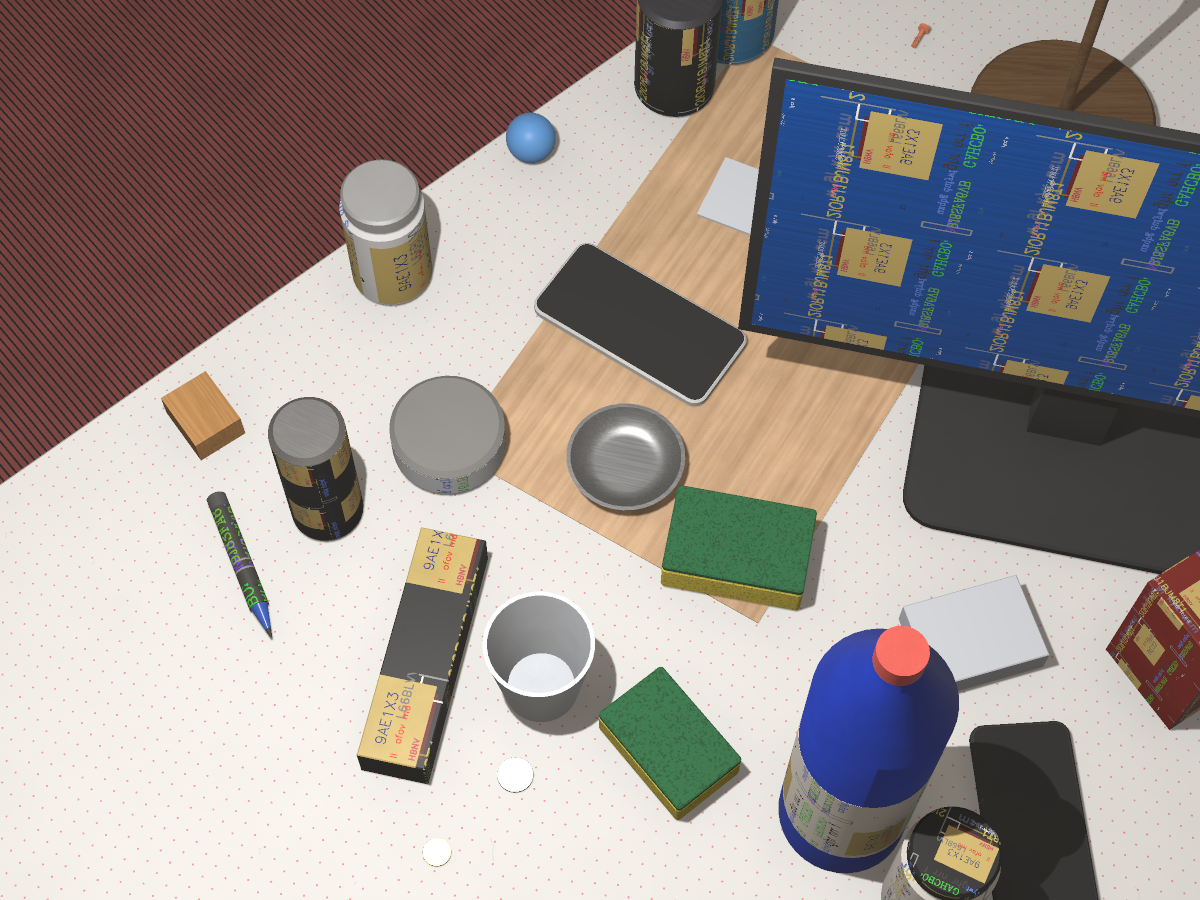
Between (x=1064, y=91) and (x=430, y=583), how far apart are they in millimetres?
645

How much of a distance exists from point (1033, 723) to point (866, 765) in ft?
0.949

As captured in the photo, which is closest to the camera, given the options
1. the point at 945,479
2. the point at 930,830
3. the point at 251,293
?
the point at 930,830

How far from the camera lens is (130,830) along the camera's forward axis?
1.430m

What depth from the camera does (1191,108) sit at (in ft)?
5.579

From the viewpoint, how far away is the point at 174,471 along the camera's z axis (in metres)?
1.551

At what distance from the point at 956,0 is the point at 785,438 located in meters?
0.442

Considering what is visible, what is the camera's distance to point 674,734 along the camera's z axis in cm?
143.1

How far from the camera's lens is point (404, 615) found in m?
1.463

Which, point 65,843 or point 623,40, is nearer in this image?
point 65,843

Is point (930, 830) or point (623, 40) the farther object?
point (623, 40)

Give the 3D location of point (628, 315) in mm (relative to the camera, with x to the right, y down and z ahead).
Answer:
(22, -104, 1601)

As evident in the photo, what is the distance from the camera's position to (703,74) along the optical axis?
64.93 inches

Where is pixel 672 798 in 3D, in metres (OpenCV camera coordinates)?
(0.049, 0.236, 1.411)

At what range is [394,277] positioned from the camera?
1573mm

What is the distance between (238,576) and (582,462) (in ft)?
0.869

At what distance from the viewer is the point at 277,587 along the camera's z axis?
151.0cm

